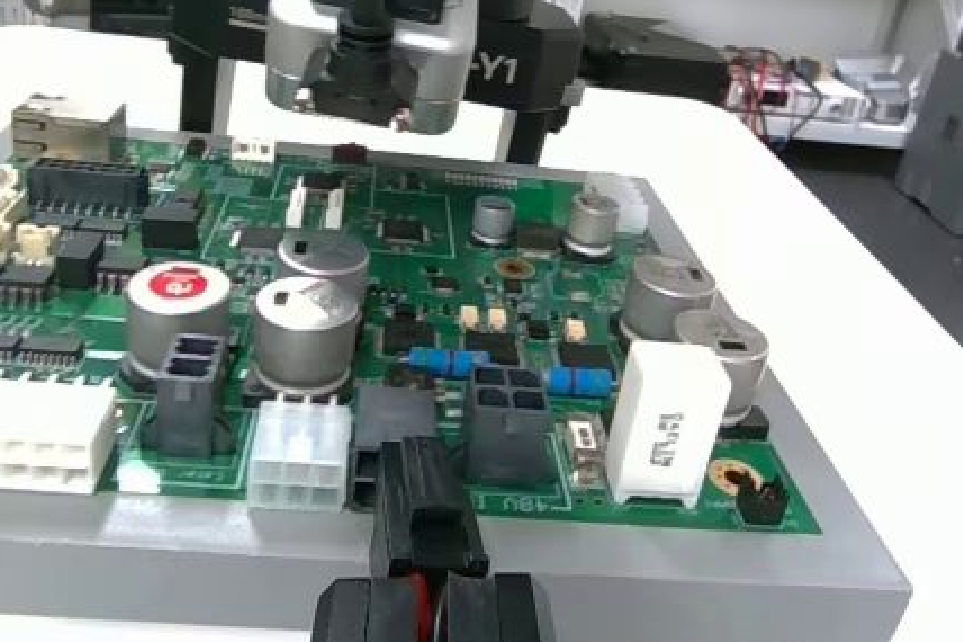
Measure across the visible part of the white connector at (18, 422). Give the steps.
Real size ~ 1.6 cm
Opposite edges: (14, 489), (22, 379)
Size in the image = sqrt((22 - 14)**2 + (489 - 379)**2) = 110 px
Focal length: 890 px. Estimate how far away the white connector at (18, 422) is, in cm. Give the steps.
Distance = focal length * real size / size in the image = 890 * 1.6 / 110 = 12.9 cm
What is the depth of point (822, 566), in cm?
12.6
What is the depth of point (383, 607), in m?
0.094
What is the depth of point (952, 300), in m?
2.025
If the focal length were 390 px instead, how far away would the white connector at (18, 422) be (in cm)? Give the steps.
Distance = focal length * real size / size in the image = 390 * 1.6 / 110 = 5.7 cm
